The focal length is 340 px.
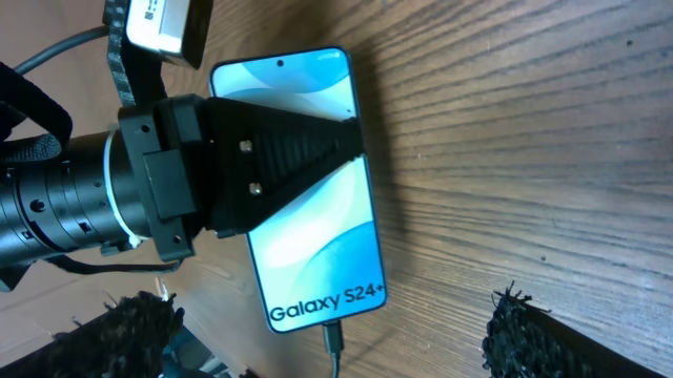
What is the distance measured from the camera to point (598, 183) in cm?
14.6

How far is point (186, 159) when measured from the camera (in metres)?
0.14

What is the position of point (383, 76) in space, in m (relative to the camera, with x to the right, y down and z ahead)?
(0.030, -0.067, 0.206)

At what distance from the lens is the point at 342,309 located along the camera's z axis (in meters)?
0.20

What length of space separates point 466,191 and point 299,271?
4.14 inches

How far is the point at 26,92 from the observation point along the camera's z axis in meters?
0.15

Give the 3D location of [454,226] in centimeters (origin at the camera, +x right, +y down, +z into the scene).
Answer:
(7.3, 2.3, 20.4)

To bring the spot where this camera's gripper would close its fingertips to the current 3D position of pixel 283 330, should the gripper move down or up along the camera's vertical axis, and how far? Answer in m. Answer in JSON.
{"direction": "down", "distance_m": 0.049}

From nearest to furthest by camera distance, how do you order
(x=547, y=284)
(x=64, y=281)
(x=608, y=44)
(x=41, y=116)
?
(x=608, y=44), (x=41, y=116), (x=547, y=284), (x=64, y=281)

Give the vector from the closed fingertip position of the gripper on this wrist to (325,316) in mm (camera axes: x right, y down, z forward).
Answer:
(-5, 42, 107)

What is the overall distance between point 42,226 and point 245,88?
0.11 meters

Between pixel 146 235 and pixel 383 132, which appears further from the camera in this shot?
pixel 383 132

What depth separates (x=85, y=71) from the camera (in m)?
0.73

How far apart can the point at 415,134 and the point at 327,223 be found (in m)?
0.07

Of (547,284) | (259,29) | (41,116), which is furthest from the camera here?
(259,29)

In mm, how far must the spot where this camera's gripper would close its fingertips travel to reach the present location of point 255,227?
79

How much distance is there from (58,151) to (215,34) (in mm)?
213

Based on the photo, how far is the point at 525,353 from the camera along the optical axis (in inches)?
3.16

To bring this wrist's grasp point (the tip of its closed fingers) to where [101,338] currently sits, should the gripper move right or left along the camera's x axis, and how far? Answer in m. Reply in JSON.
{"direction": "left", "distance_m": 0.046}

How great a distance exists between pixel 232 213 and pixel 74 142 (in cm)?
8.1

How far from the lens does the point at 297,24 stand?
0.24m

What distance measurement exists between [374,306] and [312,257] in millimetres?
50

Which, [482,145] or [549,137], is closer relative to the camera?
[549,137]

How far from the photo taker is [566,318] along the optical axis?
0.17 m

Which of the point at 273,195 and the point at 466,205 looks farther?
the point at 466,205

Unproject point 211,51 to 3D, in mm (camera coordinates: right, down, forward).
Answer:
(-120, -134, 336)

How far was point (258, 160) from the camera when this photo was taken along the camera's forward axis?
16.0 centimetres
